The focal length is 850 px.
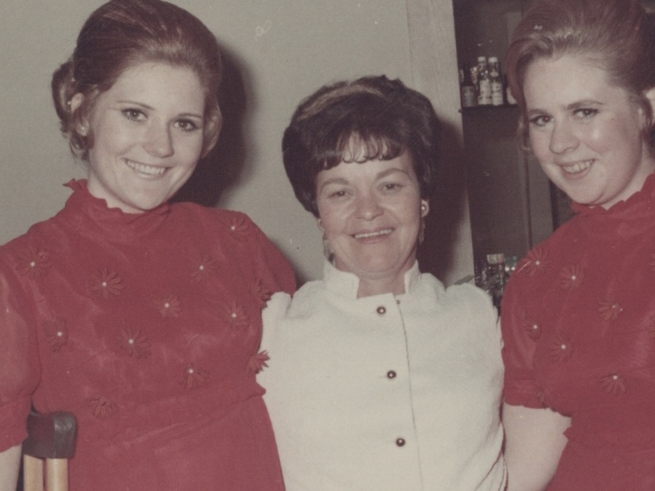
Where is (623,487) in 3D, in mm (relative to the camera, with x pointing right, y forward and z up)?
(564, 1600, -461)

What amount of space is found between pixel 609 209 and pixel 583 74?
28 centimetres

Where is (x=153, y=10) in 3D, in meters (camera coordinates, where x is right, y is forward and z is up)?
(-0.36, 1.76, 0.49)

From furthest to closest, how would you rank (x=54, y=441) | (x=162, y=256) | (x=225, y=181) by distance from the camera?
(x=225, y=181) > (x=162, y=256) > (x=54, y=441)

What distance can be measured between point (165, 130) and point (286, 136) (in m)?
0.37

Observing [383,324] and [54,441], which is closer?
[54,441]

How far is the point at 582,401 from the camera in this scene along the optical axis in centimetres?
167

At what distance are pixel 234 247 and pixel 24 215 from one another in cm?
106

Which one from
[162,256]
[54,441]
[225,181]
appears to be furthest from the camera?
[225,181]

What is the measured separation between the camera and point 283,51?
2.86 metres

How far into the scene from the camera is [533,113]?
1.76m

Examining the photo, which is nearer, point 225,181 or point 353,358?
point 353,358

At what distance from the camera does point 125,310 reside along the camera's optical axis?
1684 millimetres

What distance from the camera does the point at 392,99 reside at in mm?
1970

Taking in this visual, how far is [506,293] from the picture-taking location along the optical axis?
1.90 m

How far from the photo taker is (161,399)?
168 cm

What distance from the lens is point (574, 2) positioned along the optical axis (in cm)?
170

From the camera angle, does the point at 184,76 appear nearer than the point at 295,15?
Yes

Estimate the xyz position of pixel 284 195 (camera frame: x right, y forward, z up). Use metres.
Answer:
(-0.15, 2.87, 0.17)

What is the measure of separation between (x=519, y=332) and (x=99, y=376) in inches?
34.5

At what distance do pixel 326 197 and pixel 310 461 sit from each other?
1.89 ft

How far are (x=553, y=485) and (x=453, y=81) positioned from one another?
1583 mm

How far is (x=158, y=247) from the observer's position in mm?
1812
